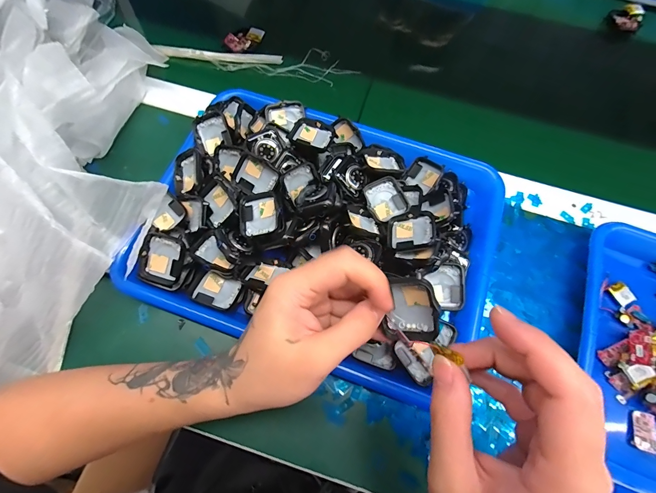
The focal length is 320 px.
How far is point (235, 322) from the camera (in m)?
0.29
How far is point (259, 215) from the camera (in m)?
0.29
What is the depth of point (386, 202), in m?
0.31
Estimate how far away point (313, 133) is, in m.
0.33
